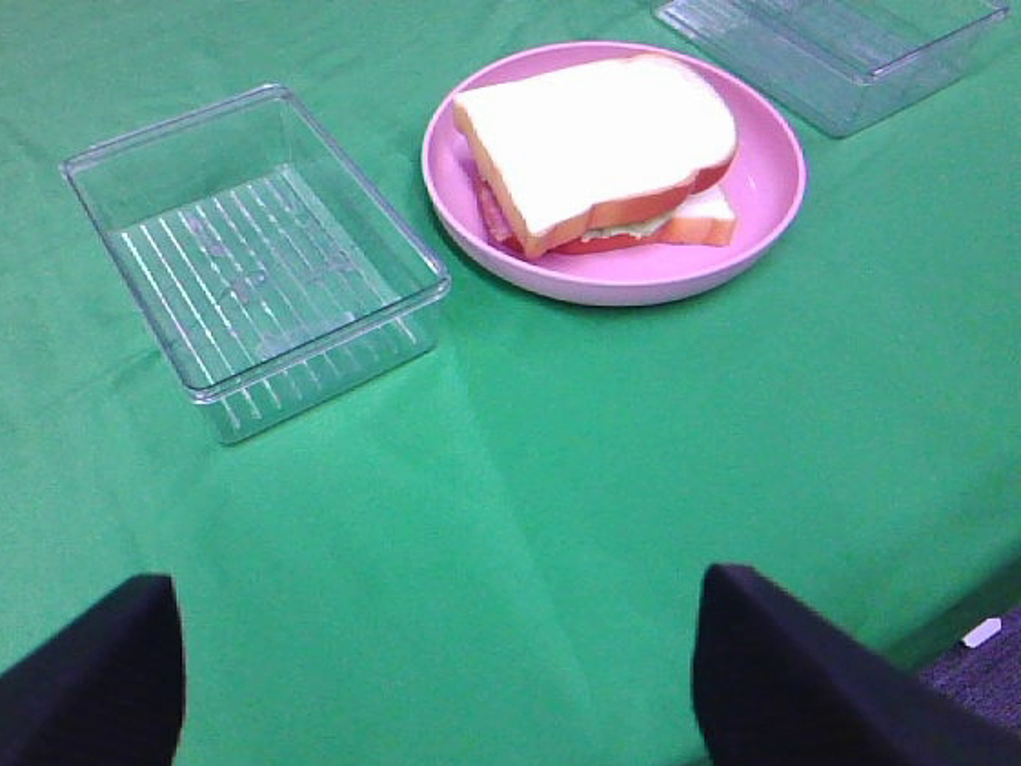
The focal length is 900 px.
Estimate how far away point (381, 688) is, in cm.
35.5
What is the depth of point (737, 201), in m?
0.51
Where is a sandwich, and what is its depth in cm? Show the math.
Location: (597, 155)
Opposite edges: (476, 165), (736, 145)
Apparent span = √((736 - 476)² + (165 - 145)²) = 261 px
Physical span ≈ 13.6 cm
Depth = focal length × physical span / apparent span = 900 × 13.6 / 261 = 46.9 cm
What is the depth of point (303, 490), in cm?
41.1
